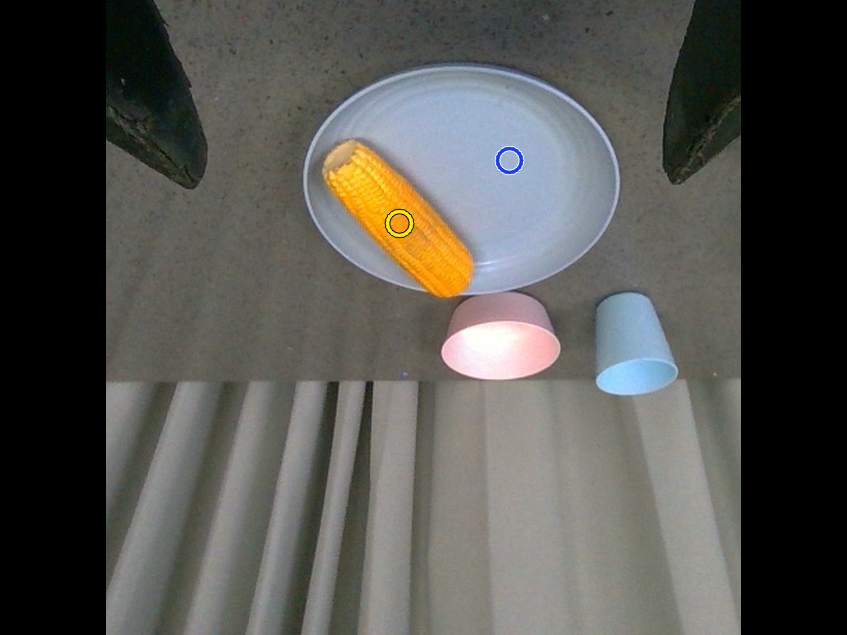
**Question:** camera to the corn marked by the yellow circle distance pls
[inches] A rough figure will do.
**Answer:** 16

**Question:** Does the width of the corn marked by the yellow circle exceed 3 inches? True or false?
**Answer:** False.

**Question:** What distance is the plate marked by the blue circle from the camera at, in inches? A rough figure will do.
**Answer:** 16

